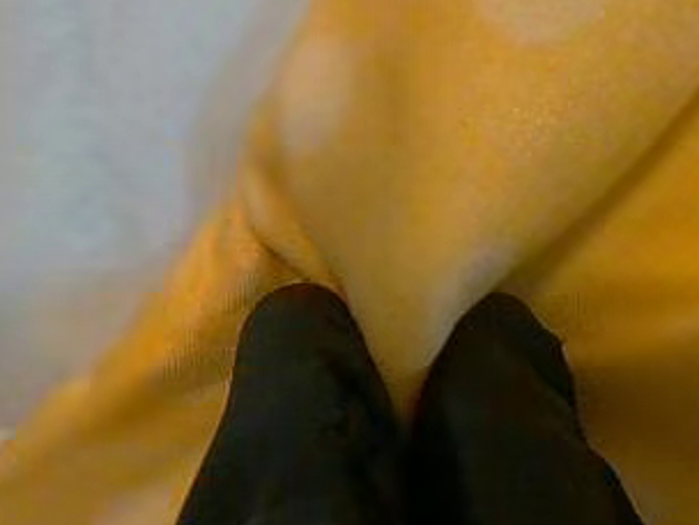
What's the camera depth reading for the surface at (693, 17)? It's about 7.3 cm away.
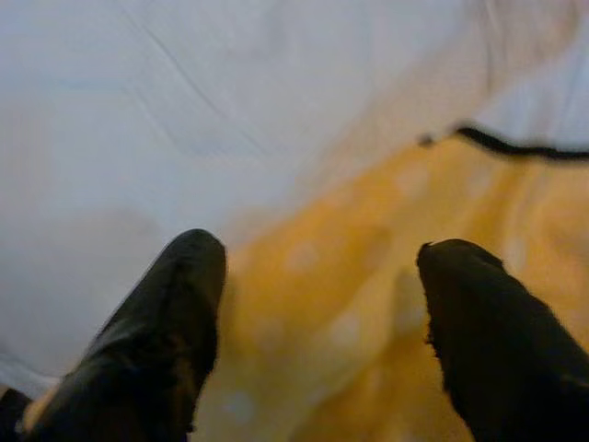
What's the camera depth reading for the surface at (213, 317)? It's about 8.0 cm away.
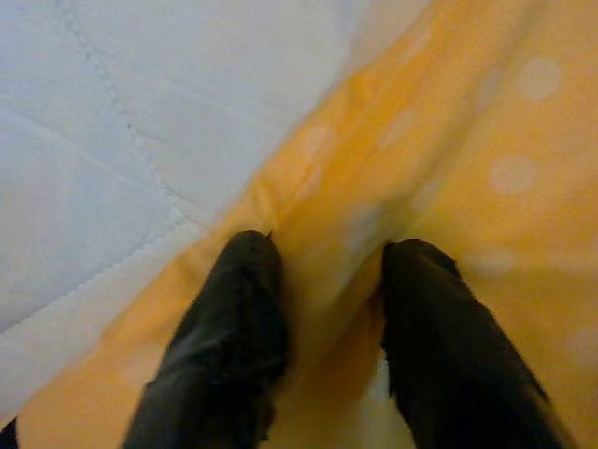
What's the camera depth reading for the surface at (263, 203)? It's about 10.2 cm away.
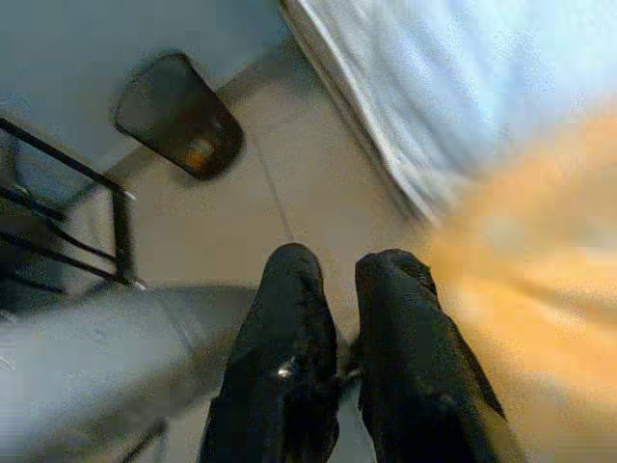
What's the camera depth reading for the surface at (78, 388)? It's about 23.0 cm away.
